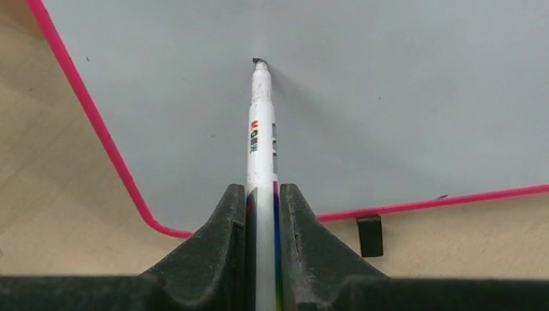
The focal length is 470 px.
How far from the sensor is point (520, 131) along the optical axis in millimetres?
231

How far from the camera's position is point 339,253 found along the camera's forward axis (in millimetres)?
91

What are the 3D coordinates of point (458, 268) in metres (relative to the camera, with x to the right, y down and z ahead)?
(0.110, 0.068, 0.283)

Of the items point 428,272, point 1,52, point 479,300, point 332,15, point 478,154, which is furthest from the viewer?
point 1,52

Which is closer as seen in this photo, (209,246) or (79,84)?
(209,246)

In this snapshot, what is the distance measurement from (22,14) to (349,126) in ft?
0.753

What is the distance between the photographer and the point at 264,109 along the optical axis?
6.73 inches

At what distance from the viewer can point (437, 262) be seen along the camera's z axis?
11.20 inches

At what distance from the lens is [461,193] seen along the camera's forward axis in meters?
0.259

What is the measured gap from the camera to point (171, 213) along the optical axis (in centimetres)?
26.0

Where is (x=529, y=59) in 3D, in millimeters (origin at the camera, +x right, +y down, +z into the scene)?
(111, -42, 202)

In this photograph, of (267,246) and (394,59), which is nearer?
(267,246)

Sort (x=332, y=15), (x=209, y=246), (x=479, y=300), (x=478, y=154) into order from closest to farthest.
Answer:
1. (x=479, y=300)
2. (x=209, y=246)
3. (x=332, y=15)
4. (x=478, y=154)

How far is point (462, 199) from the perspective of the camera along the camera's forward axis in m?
0.263

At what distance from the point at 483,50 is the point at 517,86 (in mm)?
29

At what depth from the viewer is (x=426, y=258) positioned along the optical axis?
0.936 ft

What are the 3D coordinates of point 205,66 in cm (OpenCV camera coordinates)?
(-2.9, -3.8, 19.7)

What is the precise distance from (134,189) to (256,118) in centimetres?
10.9

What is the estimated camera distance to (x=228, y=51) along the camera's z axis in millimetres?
194

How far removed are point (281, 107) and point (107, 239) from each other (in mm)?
161

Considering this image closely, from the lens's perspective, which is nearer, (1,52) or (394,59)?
(394,59)

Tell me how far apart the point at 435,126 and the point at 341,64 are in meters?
0.061

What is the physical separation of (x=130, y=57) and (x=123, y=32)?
1.1cm
